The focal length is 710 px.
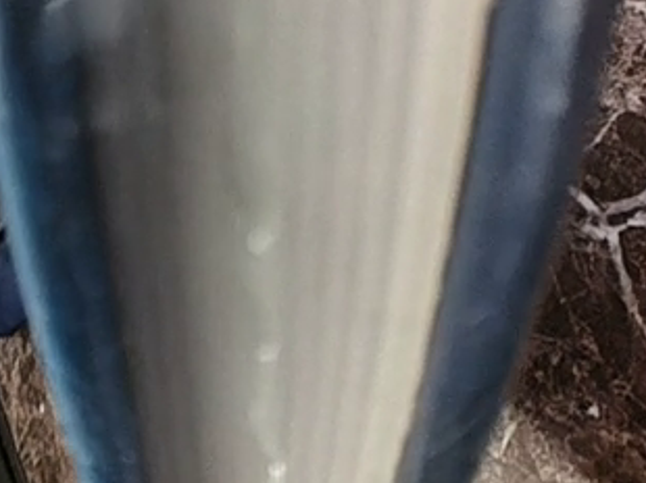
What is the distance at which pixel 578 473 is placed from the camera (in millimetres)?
214

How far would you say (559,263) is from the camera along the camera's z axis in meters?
0.236

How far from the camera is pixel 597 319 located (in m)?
0.223

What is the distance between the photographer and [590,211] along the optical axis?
23.2 cm

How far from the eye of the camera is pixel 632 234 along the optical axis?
221 millimetres

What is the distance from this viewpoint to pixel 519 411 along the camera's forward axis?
0.233 m

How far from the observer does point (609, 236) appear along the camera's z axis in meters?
0.226

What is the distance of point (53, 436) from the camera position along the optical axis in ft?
1.312

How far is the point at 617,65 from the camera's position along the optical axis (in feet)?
0.770
